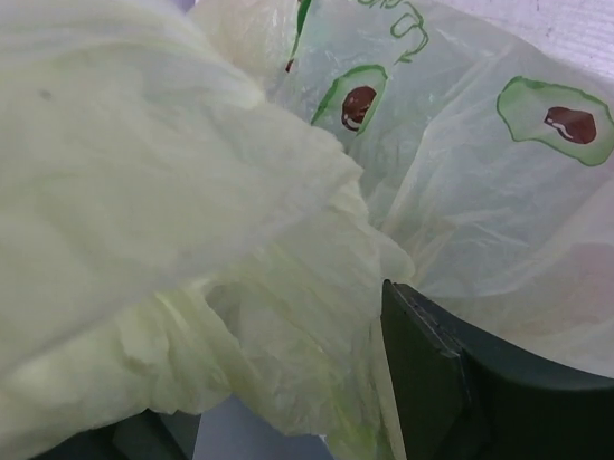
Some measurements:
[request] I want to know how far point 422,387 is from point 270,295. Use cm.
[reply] roughly 4.7 cm
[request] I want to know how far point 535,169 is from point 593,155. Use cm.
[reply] roughly 2.1 cm
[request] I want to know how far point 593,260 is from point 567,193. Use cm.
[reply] roughly 2.8 cm
